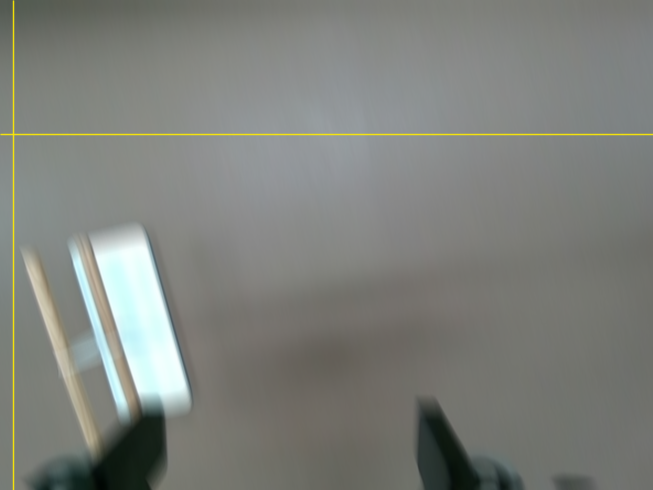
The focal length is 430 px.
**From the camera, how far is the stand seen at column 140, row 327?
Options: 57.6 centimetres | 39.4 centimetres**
57.6 centimetres

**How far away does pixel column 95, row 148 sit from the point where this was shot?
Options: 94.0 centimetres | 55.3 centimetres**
55.3 centimetres

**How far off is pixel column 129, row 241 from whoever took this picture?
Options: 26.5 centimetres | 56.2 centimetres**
56.2 centimetres

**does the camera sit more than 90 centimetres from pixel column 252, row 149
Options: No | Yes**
No

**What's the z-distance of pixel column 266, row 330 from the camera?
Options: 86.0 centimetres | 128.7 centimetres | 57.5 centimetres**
57.5 centimetres

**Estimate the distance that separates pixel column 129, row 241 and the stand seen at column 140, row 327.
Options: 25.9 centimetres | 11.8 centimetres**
11.8 centimetres

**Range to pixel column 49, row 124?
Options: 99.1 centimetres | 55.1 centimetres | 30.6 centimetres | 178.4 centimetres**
55.1 centimetres

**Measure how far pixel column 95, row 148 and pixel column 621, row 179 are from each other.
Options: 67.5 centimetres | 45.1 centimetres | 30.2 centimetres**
67.5 centimetres

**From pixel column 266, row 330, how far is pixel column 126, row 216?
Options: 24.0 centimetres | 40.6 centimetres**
24.0 centimetres

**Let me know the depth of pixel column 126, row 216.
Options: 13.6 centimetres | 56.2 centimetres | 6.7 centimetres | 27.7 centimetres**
56.2 centimetres

